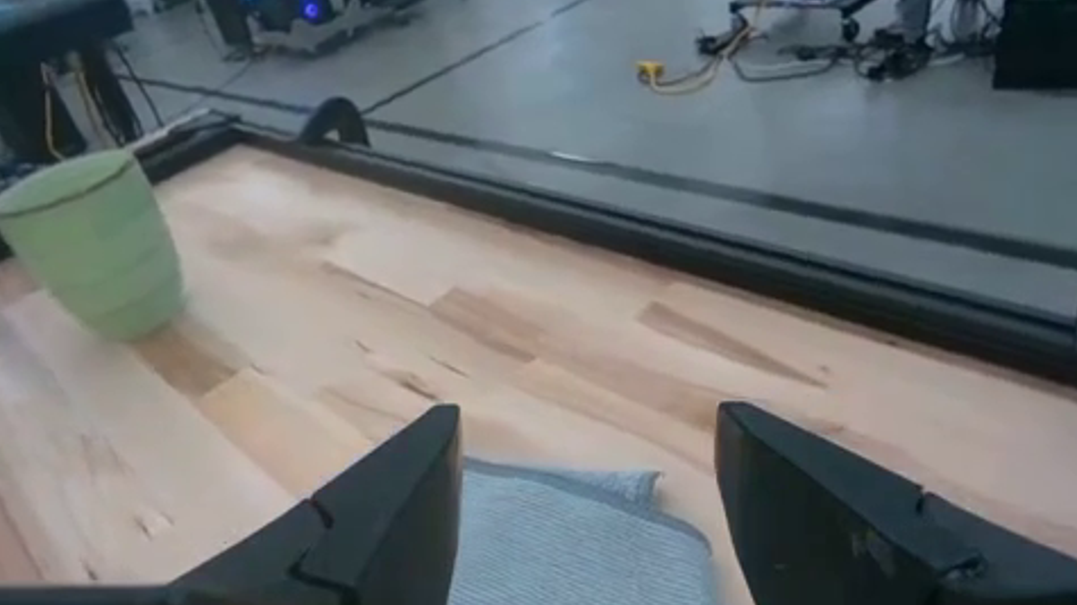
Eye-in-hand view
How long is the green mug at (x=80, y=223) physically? 12 cm
